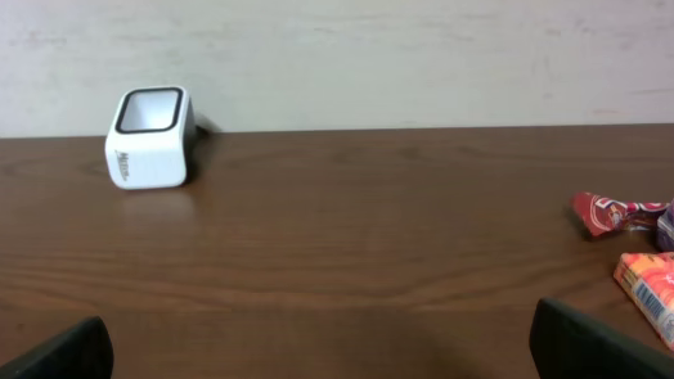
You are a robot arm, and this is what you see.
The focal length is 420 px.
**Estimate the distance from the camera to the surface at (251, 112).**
0.601 m

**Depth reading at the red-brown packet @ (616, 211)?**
0.371 m

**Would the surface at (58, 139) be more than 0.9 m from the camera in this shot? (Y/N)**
N

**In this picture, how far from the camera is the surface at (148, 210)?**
0.439 m

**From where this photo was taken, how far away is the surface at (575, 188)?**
0.471 m

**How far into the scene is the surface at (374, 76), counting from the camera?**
0.577 m

